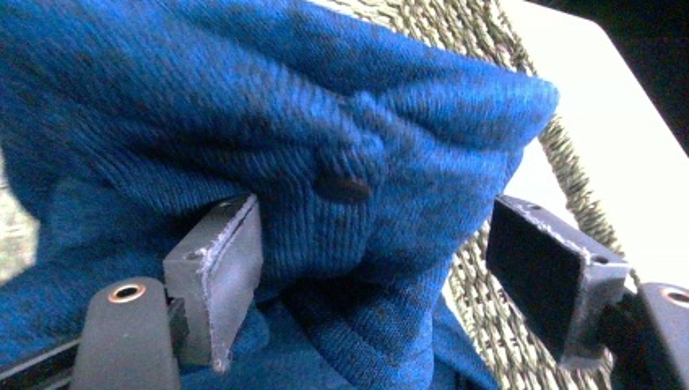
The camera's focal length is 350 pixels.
nearer of the point at <12, 257> and the point at <649, 103> = point at <12, 257>
the point at <654, 275> camera range (cm) = 36.8
the point at <611, 194> to the point at <654, 275> straight line (cm) = 9.3
greater camera distance (the point at <611, 194>, the point at <571, 171>) = point at <611, 194>
sensor-to-point at <5, 197> distance (cm) = 16.2
the point at <421, 106> distance from viewpoint (cm) = 7.8
the point at <12, 257>–the point at <649, 103> distance (cm) = 77.9
